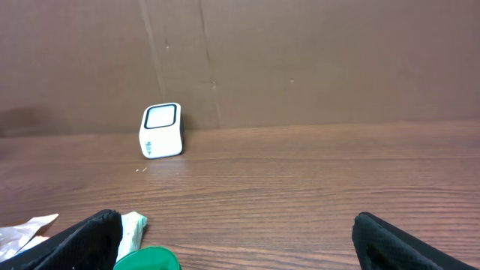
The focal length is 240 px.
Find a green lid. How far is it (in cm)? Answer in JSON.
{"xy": [154, 258], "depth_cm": 20.4}
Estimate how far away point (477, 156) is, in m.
0.414
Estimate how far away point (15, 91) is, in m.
0.737
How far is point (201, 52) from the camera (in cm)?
58.2
